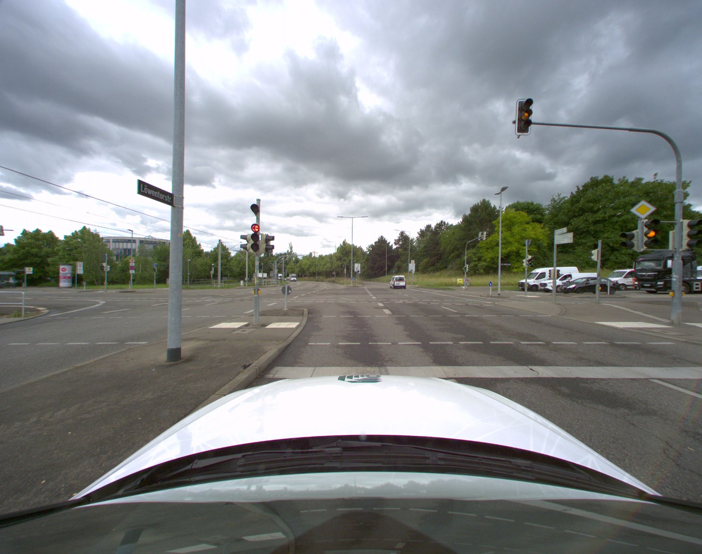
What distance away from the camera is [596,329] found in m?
7.40

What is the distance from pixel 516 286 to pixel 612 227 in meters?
23.6

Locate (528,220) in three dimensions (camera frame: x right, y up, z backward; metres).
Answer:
(31.95, 10.07, -48.66)

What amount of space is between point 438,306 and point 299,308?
6.88 metres

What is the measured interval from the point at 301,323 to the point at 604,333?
847cm

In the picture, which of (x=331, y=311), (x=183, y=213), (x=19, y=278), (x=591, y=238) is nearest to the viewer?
(x=183, y=213)

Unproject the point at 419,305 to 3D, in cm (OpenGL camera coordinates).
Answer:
(334, -155, -1375)

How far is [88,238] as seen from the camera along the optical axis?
44670 millimetres

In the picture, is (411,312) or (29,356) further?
(411,312)

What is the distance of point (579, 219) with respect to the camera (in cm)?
4455

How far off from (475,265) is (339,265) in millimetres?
29270

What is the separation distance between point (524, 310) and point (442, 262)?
60.8 m

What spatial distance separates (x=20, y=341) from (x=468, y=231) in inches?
2279

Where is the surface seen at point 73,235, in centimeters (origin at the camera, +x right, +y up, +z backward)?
(-5740, 805, -5344)

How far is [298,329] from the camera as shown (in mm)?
7518

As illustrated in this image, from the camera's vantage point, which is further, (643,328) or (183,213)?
(643,328)

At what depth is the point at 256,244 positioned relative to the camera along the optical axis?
7.89 meters

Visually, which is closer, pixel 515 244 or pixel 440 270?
pixel 515 244

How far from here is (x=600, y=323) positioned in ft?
26.9

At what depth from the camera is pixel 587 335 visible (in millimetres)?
6558

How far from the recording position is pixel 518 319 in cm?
915

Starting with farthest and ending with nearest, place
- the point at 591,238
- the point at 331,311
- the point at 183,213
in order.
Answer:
the point at 591,238
the point at 331,311
the point at 183,213

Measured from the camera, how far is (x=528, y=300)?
54.2ft
